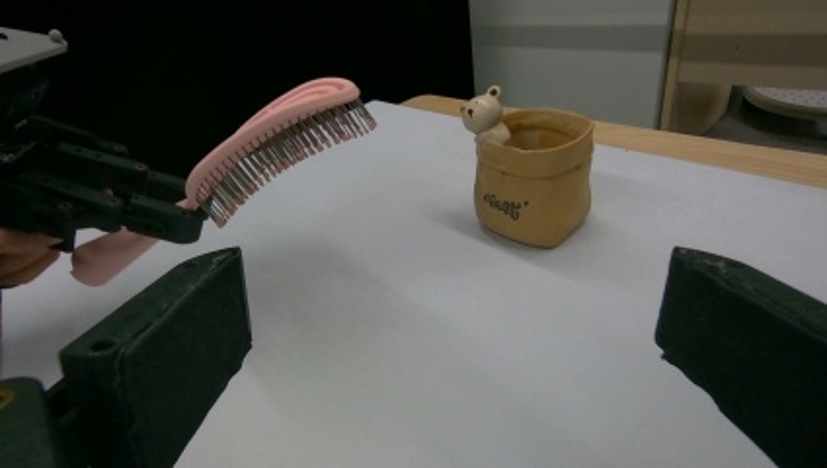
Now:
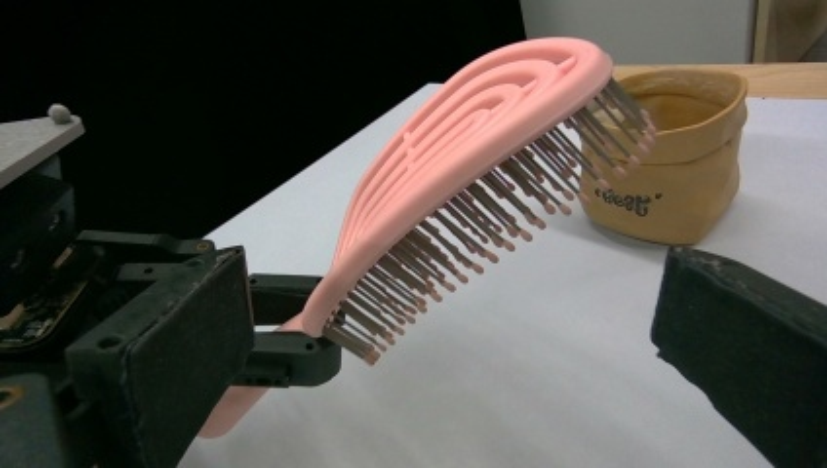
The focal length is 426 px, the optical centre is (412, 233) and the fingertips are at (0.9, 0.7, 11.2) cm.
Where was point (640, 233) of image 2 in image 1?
[514, 234]
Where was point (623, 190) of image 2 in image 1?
[502, 196]
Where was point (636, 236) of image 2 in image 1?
[512, 238]
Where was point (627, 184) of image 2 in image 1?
[504, 191]
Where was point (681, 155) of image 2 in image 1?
[540, 171]
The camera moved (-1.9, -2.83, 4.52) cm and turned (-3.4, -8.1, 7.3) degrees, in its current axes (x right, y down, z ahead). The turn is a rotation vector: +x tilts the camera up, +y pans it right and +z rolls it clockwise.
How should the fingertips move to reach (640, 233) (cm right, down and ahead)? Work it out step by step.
Same point in image 1: (514, 234)
Lens distortion: small
Without the rotation = (514, 234) rotated by (3.4, 8.1, -7.3) degrees = (578, 191)
Shift in x = 578 − 640 = -62 px
Pixels from centre = 578 − 412 = 166 px
Depth = (focal length × move right − pixels from centre × move ahead) / shift = (426 × (-1.9) − 166 × 4.52) / (-62) = (-809.4 − 750.32) / (-62) = -1559.72 / (-62) = 25.2 cm
Right of the camera = (x − centre x) × depth / focal length = (640 − 412) × 25.2 / 426 = 13.5 cm
Down from the camera = (y − centre y) × depth / focal length = (233 − 233) × 25.2 / 426 = 0.0 cm
From the fingertips = (right, down, depth) − fingertips = (13.5, 0.0, 25.2) − (0.9, 0.7, 11.2) = (12.6, -0.7, 14.0) cm
Is that point where the fingertips would close? no
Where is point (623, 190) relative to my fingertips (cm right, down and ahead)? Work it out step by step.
Same point in image 1: (502, 196)
Lens distortion: small
Without the rotation = (502, 196) rotated by (3.4, 8.1, -7.3) degrees = (561, 153)
Shift in x = 561 − 623 = -62 px
Pixels from centre = 561 − 412 = 149 px
Depth = (focal length × move right − pixels from centre × move ahead) / shift = (426 × (-1.9) − 149 × 4.52) / (-62) = (-809.4 − 673.48) / (-62) = -1482.88 / (-62) = 23.9 cm
Right of the camera = (x − centre x) × depth / focal length = (623 − 412) × 23.9 / 426 = 11.8 cm
Down from the camera = (y − centre y) × depth / focal length = (190 − 233) × 23.9 / 426 = -2.4 cm
From the fingertips = (right, down, depth) − fingertips = (11.8, -2.4, 23.9) − (0.9, 0.7, 11.2) = (10.9, -3.1, 12.7) cm
Is that point where the fingertips would close? no
